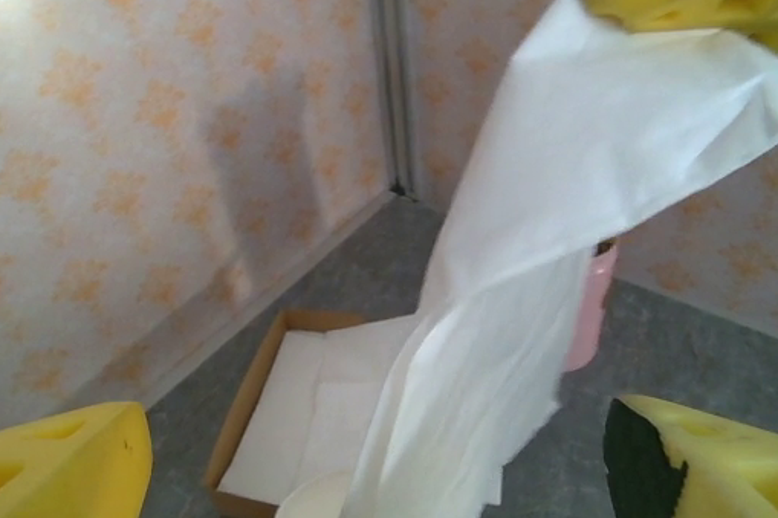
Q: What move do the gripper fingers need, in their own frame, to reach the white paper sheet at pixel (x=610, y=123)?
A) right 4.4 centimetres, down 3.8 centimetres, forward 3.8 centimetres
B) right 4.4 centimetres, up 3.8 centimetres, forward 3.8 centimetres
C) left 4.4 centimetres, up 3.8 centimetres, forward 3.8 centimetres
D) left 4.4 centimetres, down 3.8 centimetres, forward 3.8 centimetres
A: B)
